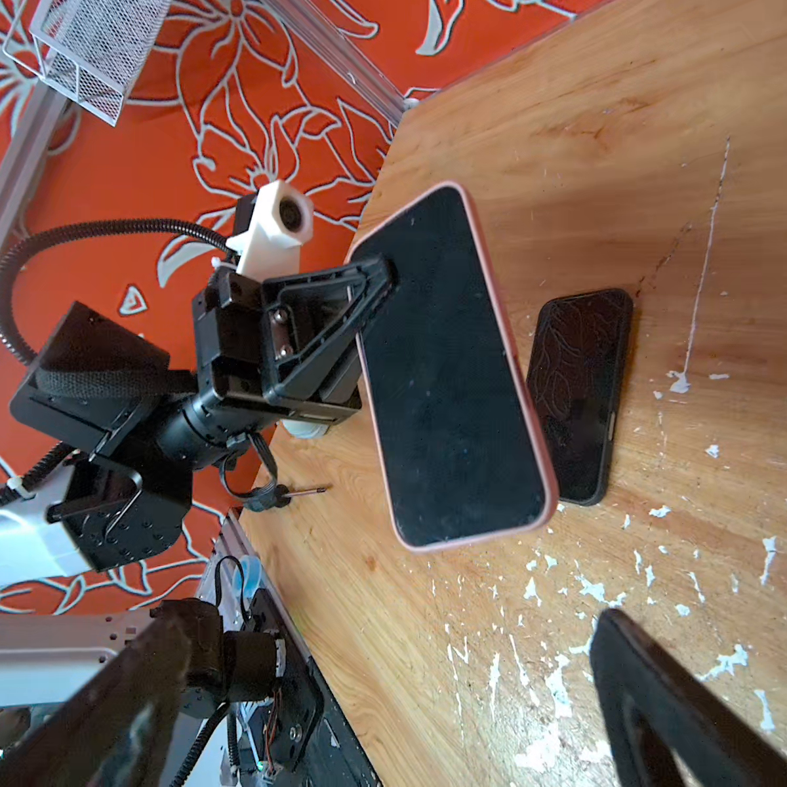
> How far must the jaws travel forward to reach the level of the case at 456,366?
Roughly 122 mm.
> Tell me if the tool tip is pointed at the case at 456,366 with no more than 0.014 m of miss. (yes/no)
No.
